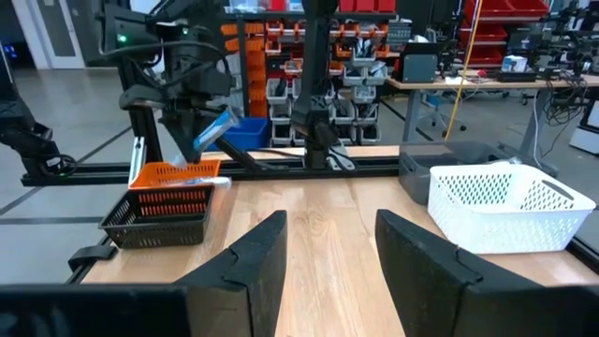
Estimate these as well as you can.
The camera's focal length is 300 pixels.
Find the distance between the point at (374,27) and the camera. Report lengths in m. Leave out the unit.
2.064
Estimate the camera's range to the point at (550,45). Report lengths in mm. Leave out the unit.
2834
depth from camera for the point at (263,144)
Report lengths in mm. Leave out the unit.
2284
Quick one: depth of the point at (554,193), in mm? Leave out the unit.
483
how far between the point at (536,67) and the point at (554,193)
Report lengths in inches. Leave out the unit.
102.4
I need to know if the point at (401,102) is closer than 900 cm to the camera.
Yep.
